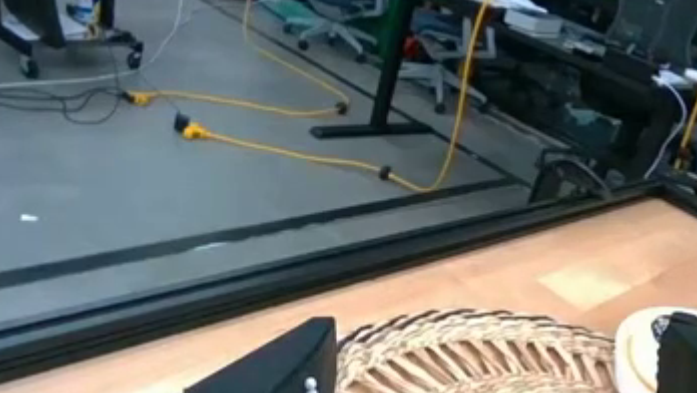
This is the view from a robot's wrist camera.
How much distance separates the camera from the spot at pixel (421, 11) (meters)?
3.52 m
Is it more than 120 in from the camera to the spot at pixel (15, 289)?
no
